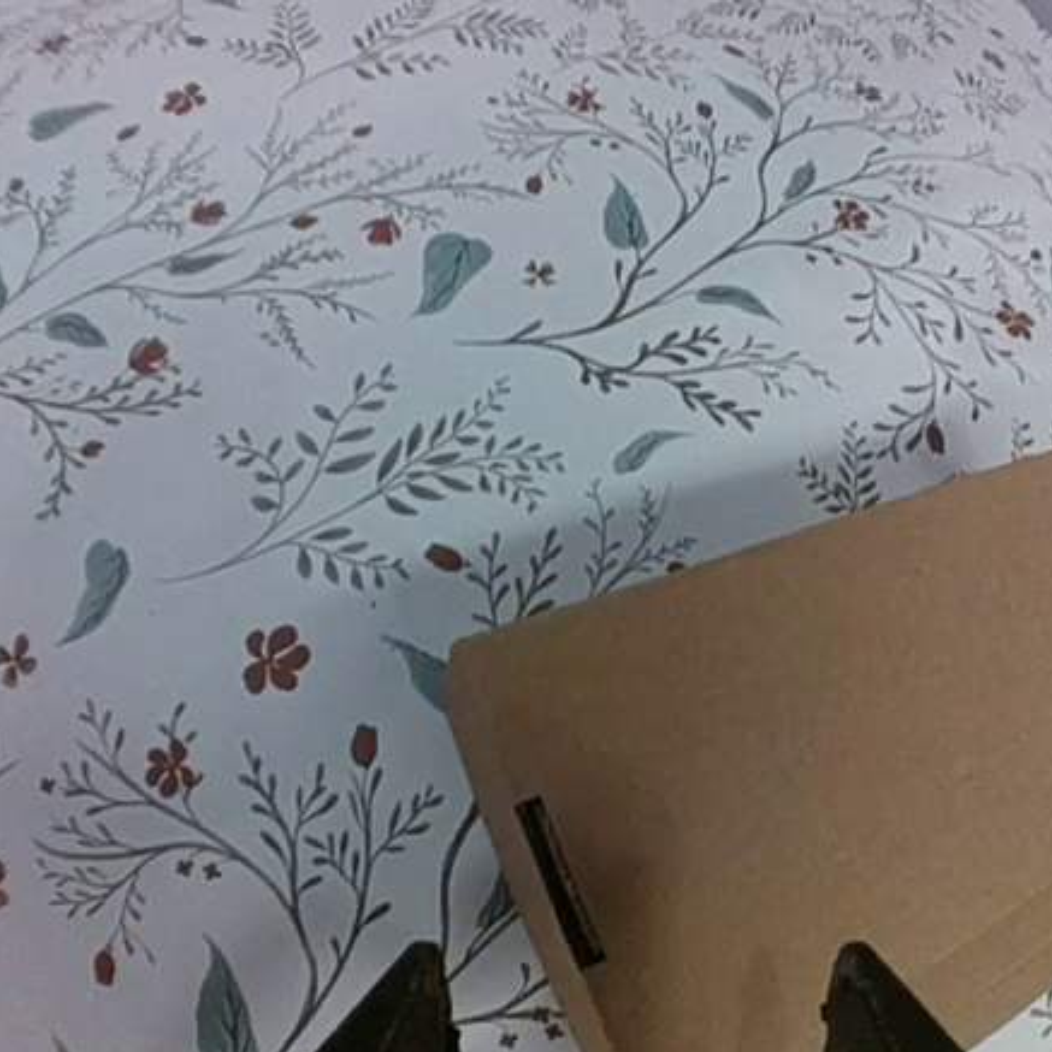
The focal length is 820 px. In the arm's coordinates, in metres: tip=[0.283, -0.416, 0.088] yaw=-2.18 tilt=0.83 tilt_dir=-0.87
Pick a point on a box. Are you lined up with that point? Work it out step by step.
Box: at (915, 728)
Going straight down, the gripper lands at: (583, 957)
Error right in the picture ≈ 0.067 m
Error up in the picture ≈ 0.041 m
Picture right, in the arm's axes = (cos(yaw), sin(yaw)) = (cos(-2.18), sin(-2.18)) = (-0.572, -0.820)
Picture up, in the arm's axes = (-sin(yaw), cos(yaw)) = (0.820, -0.572)
Move = error right · picture right + error up · picture up = 0.067 · (-0.572, -0.820) + 0.041 · (0.820, -0.572) = (-0.005, -0.078) m
Target = tip + move = (0.283, -0.416) + (-0.005, -0.078) = (0.278, -0.494) m
Distance to move = √((-0.005)² + (-0.078)²) = 0.078 m
Lined up (within 0.02 m)? 0.078 ≥ 0.02, so no
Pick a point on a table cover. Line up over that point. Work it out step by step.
Table cover: at (326, 338)
Going straight down, the gripper lands at: (583, 957)
Error right in the picture ≈ -0.064 m
Error up in the picture ≈ 0.146 m
Picture right, in the arm's axes = (cos(yaw), sin(yaw)) = (cos(-2.18), sin(-2.18)) = (-0.572, -0.820)
Picture up, in the arm's axes = (-sin(yaw), cos(yaw)) = (0.820, -0.572)
Move = error right · picture right + error up · picture up = -0.064 · (-0.572, -0.820) + 0.146 · (0.820, -0.572) = (0.156, -0.031) m
Target = tip + move = (0.283, -0.416) + (0.156, -0.031) = (0.439, -0.447) m
Distance to move = √(0.156² + (-0.031)²) = 0.159 m
Lined up before moving (within 0.02 m)? 0.159 ≥ 0.02, so no
